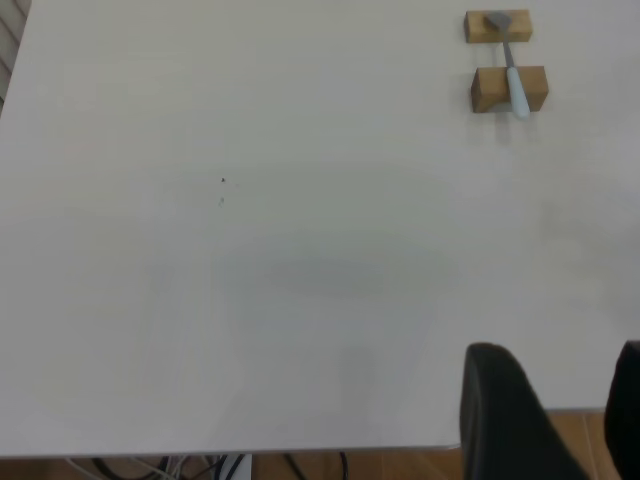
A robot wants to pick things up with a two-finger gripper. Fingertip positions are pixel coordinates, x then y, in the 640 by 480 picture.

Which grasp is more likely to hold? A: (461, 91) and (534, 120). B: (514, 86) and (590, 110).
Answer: A

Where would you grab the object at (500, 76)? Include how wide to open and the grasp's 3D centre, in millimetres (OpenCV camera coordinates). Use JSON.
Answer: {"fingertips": [[458, 98], [556, 100]], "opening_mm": 87, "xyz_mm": [163, -134, 559]}

